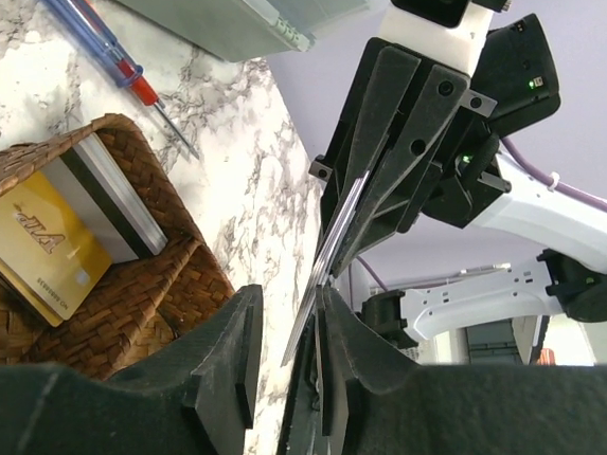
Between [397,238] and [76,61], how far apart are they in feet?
2.38

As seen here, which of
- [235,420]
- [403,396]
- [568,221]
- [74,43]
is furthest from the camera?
[568,221]

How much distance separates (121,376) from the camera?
7.2 centimetres

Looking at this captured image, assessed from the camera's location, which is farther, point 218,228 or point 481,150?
point 218,228

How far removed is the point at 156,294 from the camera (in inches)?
9.29

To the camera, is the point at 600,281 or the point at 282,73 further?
the point at 282,73

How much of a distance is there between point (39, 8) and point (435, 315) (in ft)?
1.73

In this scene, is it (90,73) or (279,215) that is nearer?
(90,73)

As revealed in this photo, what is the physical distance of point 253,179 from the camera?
54.7cm

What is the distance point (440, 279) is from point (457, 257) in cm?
6.9

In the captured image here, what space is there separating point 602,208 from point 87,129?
1.451ft

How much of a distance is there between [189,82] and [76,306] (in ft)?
0.93

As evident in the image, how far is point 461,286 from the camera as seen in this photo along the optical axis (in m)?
0.56

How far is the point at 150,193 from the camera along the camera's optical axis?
0.877 ft

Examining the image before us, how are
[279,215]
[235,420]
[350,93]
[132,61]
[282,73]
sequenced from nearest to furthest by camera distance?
1. [235,420]
2. [350,93]
3. [132,61]
4. [279,215]
5. [282,73]

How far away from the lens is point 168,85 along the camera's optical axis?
41.3cm

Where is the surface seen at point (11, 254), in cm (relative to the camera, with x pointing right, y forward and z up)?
(-15.6, 22.0, -1.4)

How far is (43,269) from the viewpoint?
0.24m

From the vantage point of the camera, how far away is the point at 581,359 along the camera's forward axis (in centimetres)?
248.1

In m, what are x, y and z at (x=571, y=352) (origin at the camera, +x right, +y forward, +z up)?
(1.672, 2.519, -0.782)

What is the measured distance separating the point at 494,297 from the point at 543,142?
0.33 meters

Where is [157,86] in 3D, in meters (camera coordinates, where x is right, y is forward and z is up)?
(-0.137, 0.395, 0.133)

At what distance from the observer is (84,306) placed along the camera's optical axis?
0.25 metres
